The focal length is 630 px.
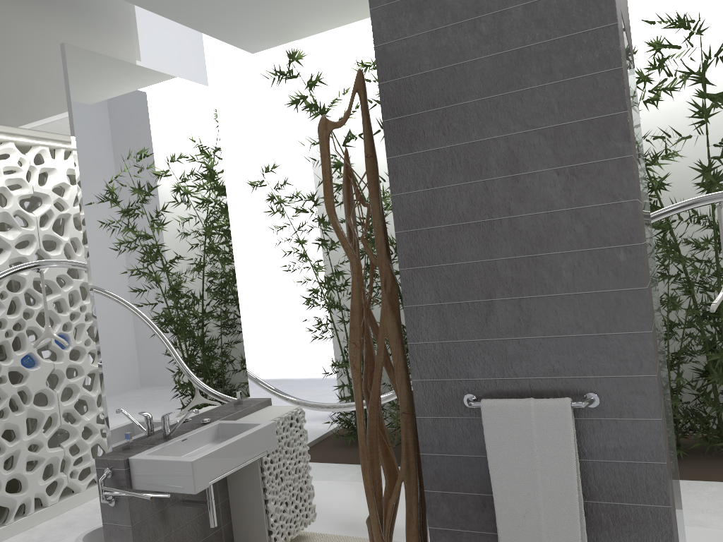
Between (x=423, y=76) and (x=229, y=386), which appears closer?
(x=423, y=76)

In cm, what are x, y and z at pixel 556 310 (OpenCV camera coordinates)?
(63, 13, 201)

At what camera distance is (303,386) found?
32.0ft

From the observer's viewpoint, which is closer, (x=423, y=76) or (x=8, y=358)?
(x=423, y=76)

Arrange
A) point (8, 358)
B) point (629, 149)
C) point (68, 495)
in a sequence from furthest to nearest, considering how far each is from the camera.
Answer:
point (68, 495) → point (8, 358) → point (629, 149)

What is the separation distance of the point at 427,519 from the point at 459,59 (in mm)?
1611

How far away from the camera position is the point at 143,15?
9.77 metres

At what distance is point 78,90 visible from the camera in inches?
120

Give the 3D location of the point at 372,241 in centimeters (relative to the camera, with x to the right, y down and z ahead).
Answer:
(10, -27, 587)

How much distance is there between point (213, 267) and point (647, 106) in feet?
13.5

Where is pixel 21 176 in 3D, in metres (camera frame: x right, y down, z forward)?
(-2.82, -0.78, 5.19)

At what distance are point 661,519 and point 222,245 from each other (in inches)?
111

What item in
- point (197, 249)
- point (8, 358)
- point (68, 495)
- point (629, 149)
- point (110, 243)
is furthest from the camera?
point (68, 495)

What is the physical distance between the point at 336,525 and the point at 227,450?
1.34 m

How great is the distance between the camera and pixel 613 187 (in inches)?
75.2

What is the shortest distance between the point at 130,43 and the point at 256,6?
1.47 meters

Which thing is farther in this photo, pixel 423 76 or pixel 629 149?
pixel 423 76

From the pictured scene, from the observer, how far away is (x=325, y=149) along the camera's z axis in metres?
2.40

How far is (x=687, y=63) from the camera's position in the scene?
540cm

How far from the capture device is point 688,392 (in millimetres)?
5545

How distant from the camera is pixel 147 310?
3307 mm

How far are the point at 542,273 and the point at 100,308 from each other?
2.12 m

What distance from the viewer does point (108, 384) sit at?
3.04 meters
